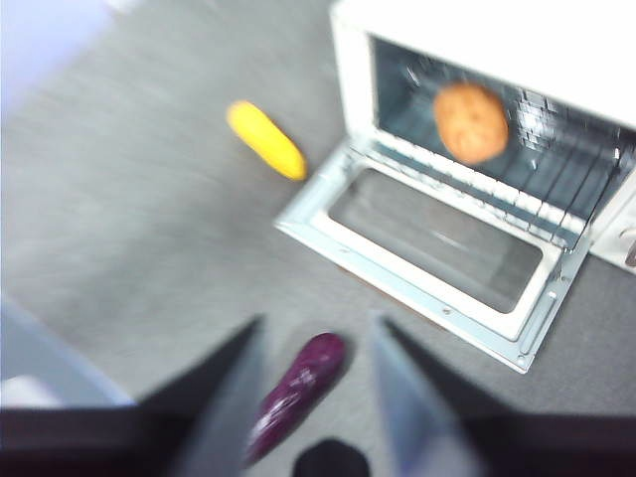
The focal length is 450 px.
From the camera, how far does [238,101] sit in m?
0.661

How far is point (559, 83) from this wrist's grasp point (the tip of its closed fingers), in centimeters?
31.1

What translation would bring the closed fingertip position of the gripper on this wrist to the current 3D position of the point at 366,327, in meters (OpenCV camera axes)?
(0.044, 0.072, 0.352)

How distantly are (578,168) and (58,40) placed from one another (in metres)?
0.836

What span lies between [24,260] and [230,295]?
0.283 meters

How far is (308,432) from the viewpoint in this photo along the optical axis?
0.443 meters

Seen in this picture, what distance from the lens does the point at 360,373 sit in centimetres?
46.4

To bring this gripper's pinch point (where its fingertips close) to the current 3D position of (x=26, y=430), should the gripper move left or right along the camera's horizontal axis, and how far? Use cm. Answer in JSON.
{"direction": "left", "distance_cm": 3.6}

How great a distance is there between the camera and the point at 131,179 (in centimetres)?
61.8

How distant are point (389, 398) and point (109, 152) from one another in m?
0.648

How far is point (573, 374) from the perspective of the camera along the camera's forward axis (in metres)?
0.438

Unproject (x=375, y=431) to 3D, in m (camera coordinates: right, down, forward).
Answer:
(0.048, 0.189, 0.437)

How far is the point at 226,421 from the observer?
8.4cm

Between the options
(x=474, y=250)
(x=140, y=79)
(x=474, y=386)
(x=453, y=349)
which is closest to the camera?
(x=474, y=386)

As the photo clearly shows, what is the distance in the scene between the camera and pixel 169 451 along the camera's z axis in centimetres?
6.0

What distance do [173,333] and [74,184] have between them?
0.281 metres

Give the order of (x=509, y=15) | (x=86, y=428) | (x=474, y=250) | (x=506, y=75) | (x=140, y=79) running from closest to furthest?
(x=86, y=428), (x=506, y=75), (x=509, y=15), (x=474, y=250), (x=140, y=79)

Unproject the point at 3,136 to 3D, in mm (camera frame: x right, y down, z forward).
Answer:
(-493, -154, 685)

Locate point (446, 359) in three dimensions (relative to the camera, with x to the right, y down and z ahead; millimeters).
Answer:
(124, 125, 461)

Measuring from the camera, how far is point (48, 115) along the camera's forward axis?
2.276 ft

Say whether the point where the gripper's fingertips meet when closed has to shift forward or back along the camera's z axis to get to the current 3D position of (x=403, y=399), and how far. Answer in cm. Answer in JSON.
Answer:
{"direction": "back", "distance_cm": 3.7}

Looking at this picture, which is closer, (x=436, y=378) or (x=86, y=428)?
(x=86, y=428)

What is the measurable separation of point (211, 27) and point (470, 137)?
1.717 ft

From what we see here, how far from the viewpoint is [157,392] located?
0.084m

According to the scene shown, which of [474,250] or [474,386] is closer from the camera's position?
[474,386]

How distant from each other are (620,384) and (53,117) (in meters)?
0.815

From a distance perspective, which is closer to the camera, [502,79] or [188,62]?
[502,79]
